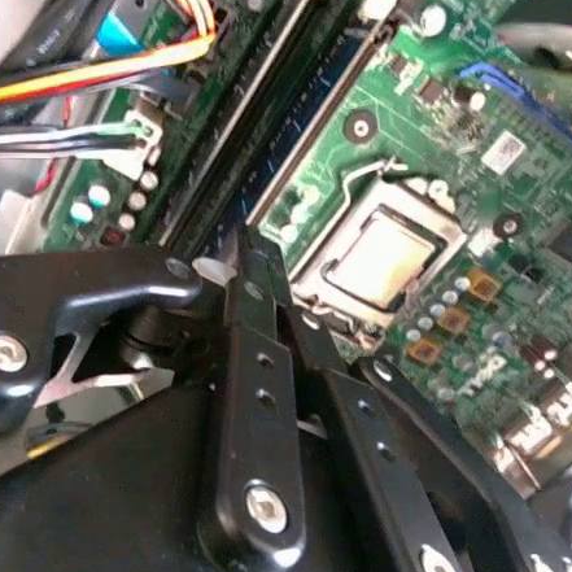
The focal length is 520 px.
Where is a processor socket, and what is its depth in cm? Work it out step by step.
Pixel: (392, 241)
Endpoints: (327, 312), (428, 200)
Apparent size = √((428 − 327)² + (312 − 200)²) = 151 px
Real size ≈ 5.9 cm
Depth = focal length × real size / apparent size = 520 × 5.9 / 151 = 20.3 cm
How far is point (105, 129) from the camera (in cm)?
14.6
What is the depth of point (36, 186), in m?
0.201
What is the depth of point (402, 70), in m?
0.173
